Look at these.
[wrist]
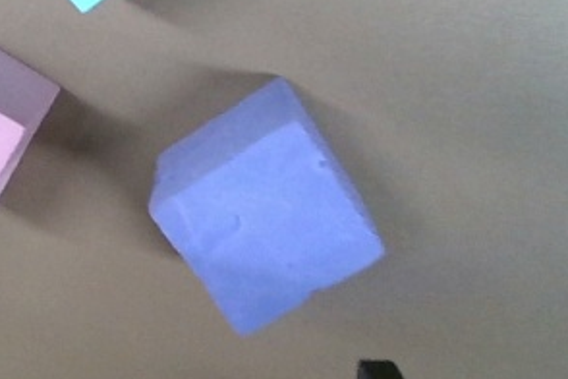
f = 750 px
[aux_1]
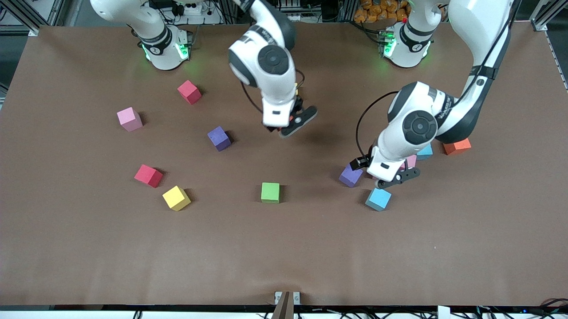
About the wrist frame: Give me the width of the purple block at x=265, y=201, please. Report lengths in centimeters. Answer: 6.2
